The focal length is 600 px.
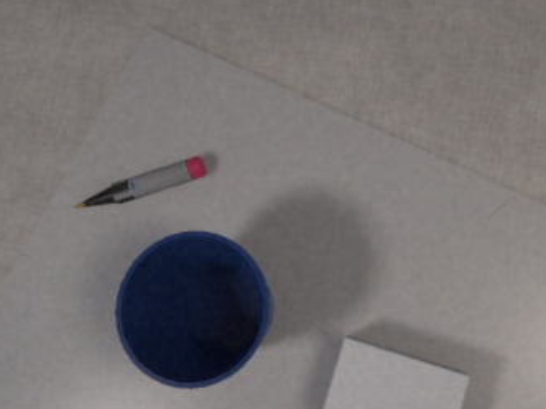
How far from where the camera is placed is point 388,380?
13.30 inches

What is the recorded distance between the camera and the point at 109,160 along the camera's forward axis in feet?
1.41

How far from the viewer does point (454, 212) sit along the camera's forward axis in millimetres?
377

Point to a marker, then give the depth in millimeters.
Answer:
(148, 183), 407 millimeters

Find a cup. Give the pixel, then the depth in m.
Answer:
[193,309], 0.396 m

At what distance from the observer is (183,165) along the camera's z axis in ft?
1.33

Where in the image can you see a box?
(395, 398)

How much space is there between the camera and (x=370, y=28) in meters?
0.41
